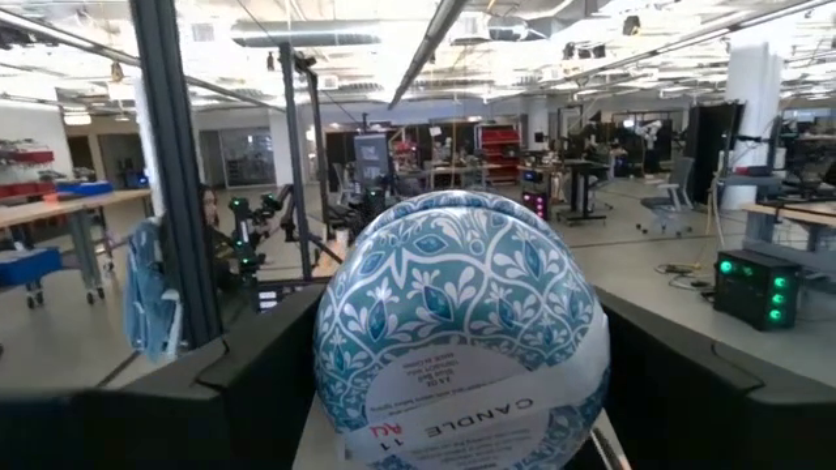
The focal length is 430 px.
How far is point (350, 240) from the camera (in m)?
2.678
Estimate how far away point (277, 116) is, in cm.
534.2
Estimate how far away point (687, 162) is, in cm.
541.0
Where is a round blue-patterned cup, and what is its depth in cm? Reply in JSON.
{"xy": [463, 338], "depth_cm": 7.7}
